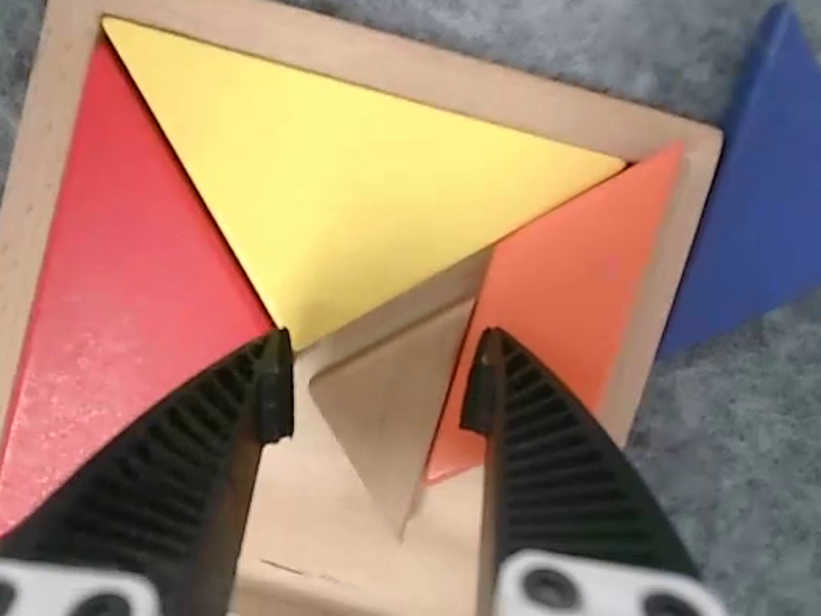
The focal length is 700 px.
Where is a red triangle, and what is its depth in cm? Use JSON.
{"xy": [125, 291], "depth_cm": 13.2}
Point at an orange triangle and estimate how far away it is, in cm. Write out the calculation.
Position in the image: (568, 297)
Edge pixels: (481, 291), (622, 338)
Apparent span = sqrt((622 - 481)**2 + (338 - 291)**2) = 149 px
Real span ~ 2.6 cm
Distance from the camera = focal length * real span / apparent span = 700 * 2.6 / 149 = 12.2 cm
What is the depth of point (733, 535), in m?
0.140
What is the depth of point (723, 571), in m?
0.140
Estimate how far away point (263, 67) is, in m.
0.127
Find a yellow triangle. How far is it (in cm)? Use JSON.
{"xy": [335, 181], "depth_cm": 12.8}
